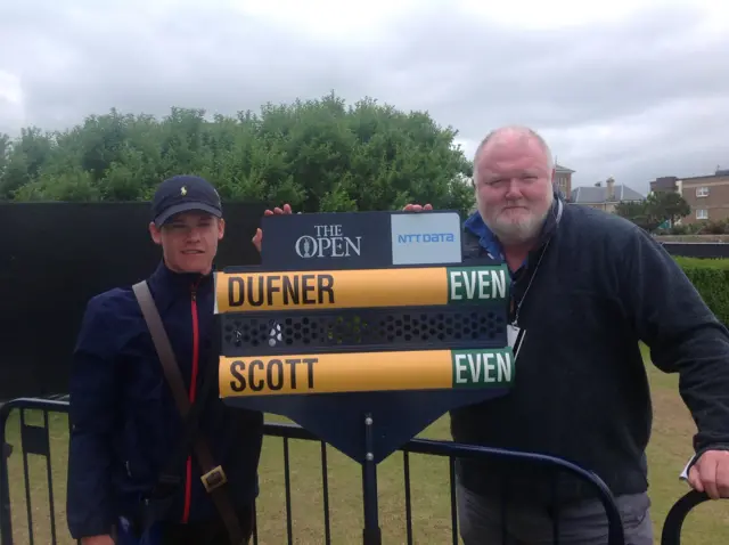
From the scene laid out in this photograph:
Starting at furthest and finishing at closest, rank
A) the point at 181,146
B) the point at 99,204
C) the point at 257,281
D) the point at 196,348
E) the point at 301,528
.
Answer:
the point at 181,146, the point at 99,204, the point at 301,528, the point at 196,348, the point at 257,281

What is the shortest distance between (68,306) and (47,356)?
0.60 metres

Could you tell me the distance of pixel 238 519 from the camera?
2.10 meters

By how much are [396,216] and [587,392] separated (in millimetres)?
965

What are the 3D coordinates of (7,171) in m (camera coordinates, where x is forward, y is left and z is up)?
(11.73, 6.67, 1.88)

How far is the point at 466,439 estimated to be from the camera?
2.20 m

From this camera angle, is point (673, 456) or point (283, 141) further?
point (283, 141)

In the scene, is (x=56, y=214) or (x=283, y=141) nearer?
(x=56, y=214)

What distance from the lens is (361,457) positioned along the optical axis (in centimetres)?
152

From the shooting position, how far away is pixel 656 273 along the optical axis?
74.8 inches

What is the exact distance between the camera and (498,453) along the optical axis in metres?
1.90

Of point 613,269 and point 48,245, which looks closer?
point 613,269

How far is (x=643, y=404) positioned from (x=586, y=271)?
494 millimetres

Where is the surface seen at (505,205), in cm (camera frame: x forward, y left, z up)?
(205, -46, 22)

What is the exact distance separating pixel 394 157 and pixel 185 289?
975 cm

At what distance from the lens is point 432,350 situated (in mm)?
1472

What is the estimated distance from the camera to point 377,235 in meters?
1.50

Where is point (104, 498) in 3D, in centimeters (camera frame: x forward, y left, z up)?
(193, 80, -69)

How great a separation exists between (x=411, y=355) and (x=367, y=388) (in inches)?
5.1

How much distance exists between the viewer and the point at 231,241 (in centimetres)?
757

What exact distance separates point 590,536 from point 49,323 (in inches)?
254

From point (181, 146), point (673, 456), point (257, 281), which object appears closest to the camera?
point (257, 281)

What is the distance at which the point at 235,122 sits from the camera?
1270cm
